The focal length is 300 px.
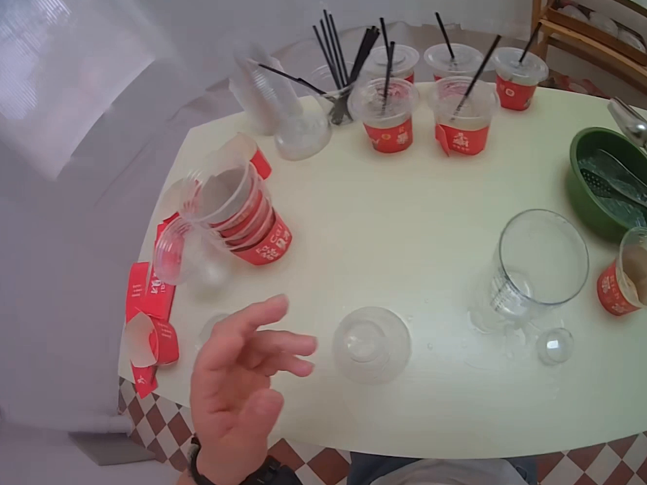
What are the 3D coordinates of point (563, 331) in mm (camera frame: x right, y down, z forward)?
(264, 95, 242)

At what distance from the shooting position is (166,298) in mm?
474

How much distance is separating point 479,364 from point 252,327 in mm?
267

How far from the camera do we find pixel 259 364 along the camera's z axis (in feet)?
0.60

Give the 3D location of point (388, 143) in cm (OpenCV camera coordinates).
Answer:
(9.2, -14.7, 41.6)

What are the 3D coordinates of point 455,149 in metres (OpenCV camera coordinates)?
(0.188, -0.141, 0.394)

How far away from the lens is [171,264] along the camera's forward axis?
1.357 ft

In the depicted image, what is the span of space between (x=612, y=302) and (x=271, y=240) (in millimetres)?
439

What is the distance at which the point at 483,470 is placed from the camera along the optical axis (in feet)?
0.89

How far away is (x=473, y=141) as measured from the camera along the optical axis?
0.37m

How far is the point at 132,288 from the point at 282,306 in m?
0.52

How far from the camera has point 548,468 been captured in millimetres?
585

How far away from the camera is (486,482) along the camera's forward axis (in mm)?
242

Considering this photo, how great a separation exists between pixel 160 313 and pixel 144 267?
119mm

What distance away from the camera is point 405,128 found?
0.39 meters

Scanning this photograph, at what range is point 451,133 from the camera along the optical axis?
1.194 ft
